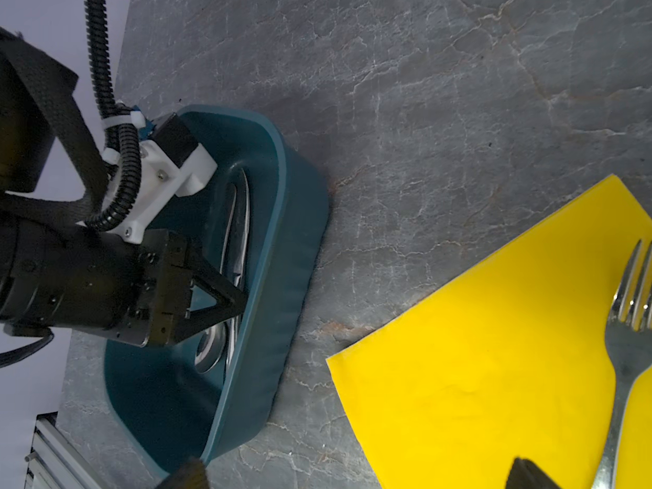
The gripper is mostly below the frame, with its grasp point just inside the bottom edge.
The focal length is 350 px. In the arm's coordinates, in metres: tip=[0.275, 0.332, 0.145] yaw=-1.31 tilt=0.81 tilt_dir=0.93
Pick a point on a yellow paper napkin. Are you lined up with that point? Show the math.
Yellow paper napkin: pixel (500, 382)
Spot straight below the gripper: (476, 398)
Gap right in the image ≈ 0.014 m
Gap up in the image ≈ 0.009 m
Image right, in the arm's axes = (cos(yaw), sin(yaw)) = (cos(-1.31), sin(-1.31)) = (0.258, -0.966)
Image up, in the arm's axes = (-sin(yaw), cos(yaw)) = (0.966, 0.258)
Move = gap right × image right + gap up × image up = 0.014 × (0.258, -0.966) + 0.009 × (0.966, 0.258) = (0.012, -0.011) m
Goal = tip + move = (0.275, 0.332) + (0.012, -0.011) = (0.287, 0.321) m
Length of the move = √(0.012² + (-0.011)²) = 0.016 m
Lined up (within 0.02 m)? 0.016 < 0.02, so yes
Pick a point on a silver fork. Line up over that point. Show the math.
Silver fork: pixel (631, 356)
Spot straight below the gripper: (476, 398)
Gap right in the image ≈ 0.073 m
Gap up in the image ≈ 0.024 m
Image right, in the arm's axes = (cos(yaw), sin(yaw)) = (cos(-1.31), sin(-1.31)) = (0.258, -0.966)
Image up, in the arm's axes = (-sin(yaw), cos(yaw)) = (0.966, 0.258)
Move = gap right × image right + gap up × image up = 0.073 × (0.258, -0.966) + 0.024 × (0.966, 0.258) = (0.042, -0.064) m
Goal = tip + move = (0.275, 0.332) + (0.042, -0.064) = (0.317, 0.268) m
Length of the move = √(0.042² + (-0.064)²) = 0.077 m
Already lined up (within 0.02 m)? 0.077 ≥ 0.02, so no
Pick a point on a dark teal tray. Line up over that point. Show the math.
Dark teal tray: pixel (283, 279)
Spot straight below the gripper: (476, 398)
Gap right in the image ≈ -0.115 m
Gap up in the image ≈ 0.068 m
Image right, in the arm's axes = (cos(yaw), sin(yaw)) = (cos(-1.31), sin(-1.31)) = (0.258, -0.966)
Image up, in the arm's axes = (-sin(yaw), cos(yaw)) = (0.966, 0.258)
Move = gap right × image right + gap up × image up = -0.115 × (0.258, -0.966) + 0.068 × (0.966, 0.258) = (0.036, 0.129) m
Goal = tip + move = (0.275, 0.332) + (0.036, 0.129) = (0.311, 0.461) m
Length of the move = √(0.036² + 0.129²) = 0.134 m
Already lined up (within 0.02 m)? 0.134 ≥ 0.02, so no
